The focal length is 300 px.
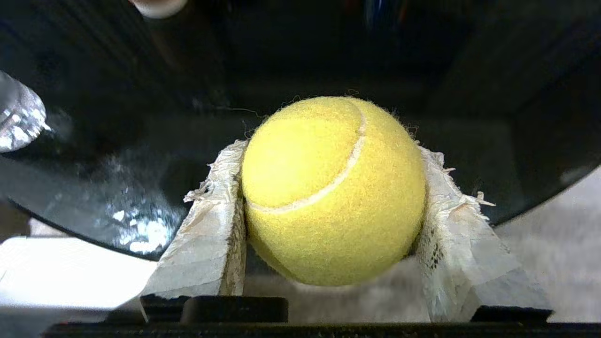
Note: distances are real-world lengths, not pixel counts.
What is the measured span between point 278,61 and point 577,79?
0.864ft

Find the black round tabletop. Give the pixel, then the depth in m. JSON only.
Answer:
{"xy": [140, 155], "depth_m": 0.262}

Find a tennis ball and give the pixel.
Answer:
[332, 189]

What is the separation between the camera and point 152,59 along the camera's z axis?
288 mm

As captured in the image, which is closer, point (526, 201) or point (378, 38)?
point (526, 201)

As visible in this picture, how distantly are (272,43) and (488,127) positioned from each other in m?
0.206

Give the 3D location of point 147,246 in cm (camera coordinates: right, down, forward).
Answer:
(-12.2, 6.0, 24.2)

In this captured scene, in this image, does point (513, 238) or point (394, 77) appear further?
point (513, 238)

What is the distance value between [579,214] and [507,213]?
0.601 meters

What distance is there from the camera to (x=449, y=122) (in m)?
0.254

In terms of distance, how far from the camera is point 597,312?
584mm

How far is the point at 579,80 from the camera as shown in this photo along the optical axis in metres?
0.256

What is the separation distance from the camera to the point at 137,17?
30.3 cm

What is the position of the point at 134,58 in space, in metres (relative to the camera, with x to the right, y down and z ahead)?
(-0.160, -0.109, 0.290)

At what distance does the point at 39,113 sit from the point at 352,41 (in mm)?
296

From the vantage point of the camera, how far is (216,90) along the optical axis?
0.275m

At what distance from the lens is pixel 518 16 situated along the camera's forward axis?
10.87 inches

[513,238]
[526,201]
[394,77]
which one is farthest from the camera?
[513,238]

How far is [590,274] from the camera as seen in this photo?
60.2 centimetres
